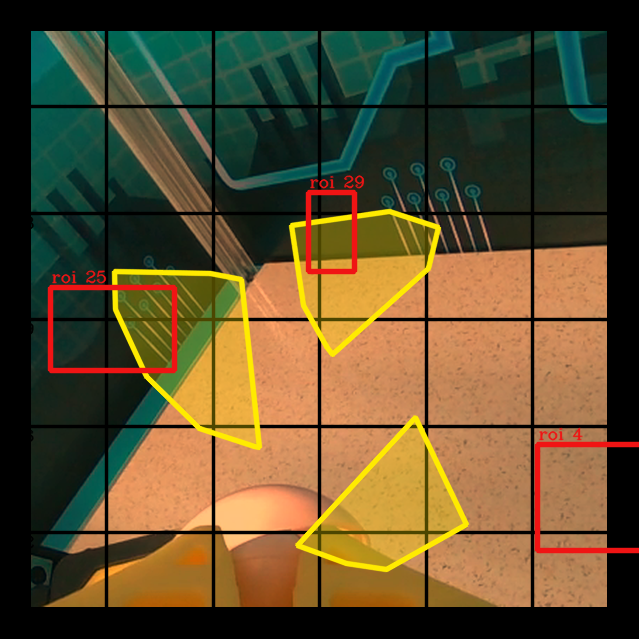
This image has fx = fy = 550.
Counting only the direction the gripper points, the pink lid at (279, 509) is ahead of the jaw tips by 22mm.
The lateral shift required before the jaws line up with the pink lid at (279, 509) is 3mm right.
